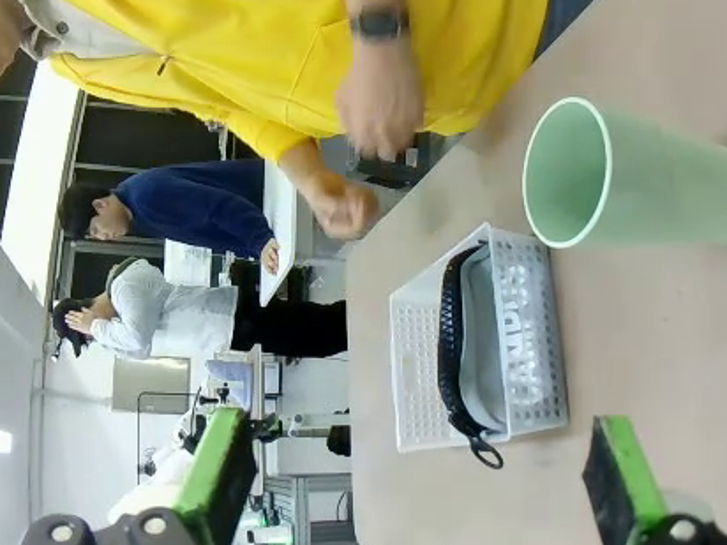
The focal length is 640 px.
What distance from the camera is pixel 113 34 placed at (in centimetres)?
69.7

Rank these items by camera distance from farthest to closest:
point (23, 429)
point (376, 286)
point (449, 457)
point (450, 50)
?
point (23, 429)
point (376, 286)
point (449, 457)
point (450, 50)

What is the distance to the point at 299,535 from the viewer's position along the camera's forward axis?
2.30m

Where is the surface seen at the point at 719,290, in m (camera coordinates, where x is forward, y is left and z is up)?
(0.414, -0.256, -0.016)

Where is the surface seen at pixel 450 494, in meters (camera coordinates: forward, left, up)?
(0.816, -0.114, -0.298)

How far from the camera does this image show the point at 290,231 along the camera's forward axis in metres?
2.06

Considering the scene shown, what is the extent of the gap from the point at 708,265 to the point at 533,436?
11.32 inches

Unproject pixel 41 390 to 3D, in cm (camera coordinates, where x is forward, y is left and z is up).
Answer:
(523.4, 290.1, -109.7)

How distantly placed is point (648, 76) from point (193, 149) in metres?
5.71

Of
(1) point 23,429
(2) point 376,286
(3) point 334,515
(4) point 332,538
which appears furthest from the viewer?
(1) point 23,429

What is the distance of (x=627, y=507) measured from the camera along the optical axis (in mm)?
103

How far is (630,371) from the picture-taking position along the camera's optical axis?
50.4cm

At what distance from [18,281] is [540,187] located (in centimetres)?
515.5

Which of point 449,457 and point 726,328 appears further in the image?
point 449,457

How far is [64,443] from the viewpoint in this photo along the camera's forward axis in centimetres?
520.0

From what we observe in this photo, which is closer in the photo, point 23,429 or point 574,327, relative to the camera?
point 574,327

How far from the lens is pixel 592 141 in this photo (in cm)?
38.0

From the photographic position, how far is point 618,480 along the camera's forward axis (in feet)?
0.36

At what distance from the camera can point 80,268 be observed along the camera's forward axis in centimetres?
561.6

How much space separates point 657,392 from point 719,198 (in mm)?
188

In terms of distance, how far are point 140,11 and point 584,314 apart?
22.60 inches

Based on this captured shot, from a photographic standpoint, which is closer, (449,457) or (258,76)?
(258,76)

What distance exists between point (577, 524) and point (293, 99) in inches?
22.99
